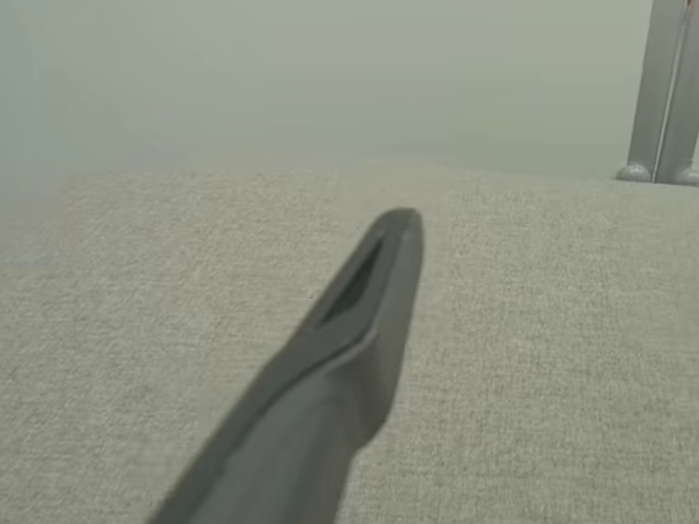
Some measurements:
distance from camera to point column 135, row 92? I need it in cm. Roughly is fine. 84 cm
Which one is more in the foreground, point column 116, row 61 or point column 218, row 188? point column 218, row 188
distance point column 53, row 411 and point column 135, row 92
I need it in cm. Roughly is fine. 60 cm
What depth would a depth sensor at the camera report for point column 99, row 16? I need it in cm. Roughly is fine. 80 cm
